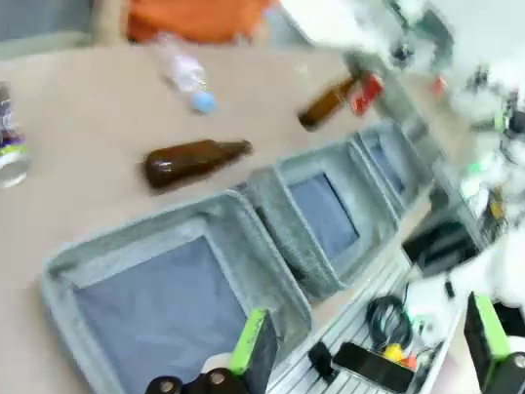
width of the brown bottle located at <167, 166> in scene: 0.048 metres.
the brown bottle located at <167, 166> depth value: 0.441 metres.
